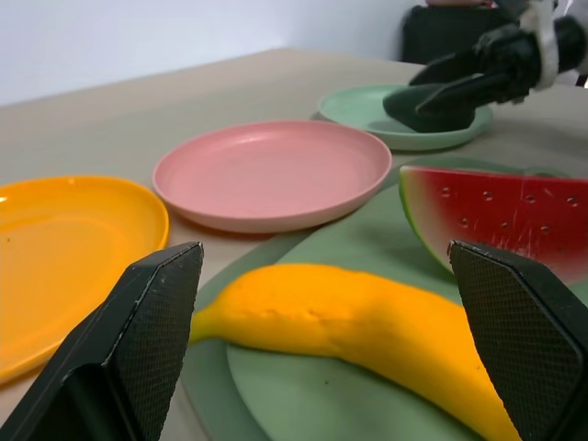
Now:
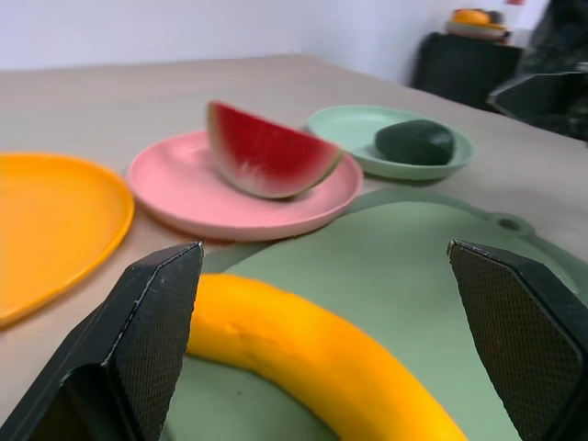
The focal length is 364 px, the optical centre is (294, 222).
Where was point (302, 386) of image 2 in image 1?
[399, 364]
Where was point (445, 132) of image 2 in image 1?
hidden
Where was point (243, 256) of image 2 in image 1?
[292, 245]
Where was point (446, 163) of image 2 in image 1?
[469, 125]
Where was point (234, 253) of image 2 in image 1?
[282, 243]
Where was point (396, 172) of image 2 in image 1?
[420, 142]
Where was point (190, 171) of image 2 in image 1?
[213, 172]
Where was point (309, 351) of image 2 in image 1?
[400, 327]
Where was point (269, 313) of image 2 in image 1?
[347, 295]
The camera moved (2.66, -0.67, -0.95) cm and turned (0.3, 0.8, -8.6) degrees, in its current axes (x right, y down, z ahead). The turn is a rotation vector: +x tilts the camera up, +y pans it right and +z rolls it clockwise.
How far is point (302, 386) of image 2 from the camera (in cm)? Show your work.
In image 1: (399, 364)
Lens distortion: small
Without the rotation = (399, 364) rotated by (-0.3, -0.8, 8.6) degrees = (371, 379)
Shift in x = 371 − 302 = 69 px
Pixels from centre = 371 − 294 = 77 px
Depth = (focal length × move right − pixels from centre × move ahead) / shift = (364 × 2.66 − 77 × (-0.95)) / 69 = (968.24 − (-73.15)) / 69 = 1041.39 / 69 = 15.1 cm
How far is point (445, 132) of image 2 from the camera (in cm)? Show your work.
In image 1: hidden, so can't triangulate
Depth ≈ 37.5 cm
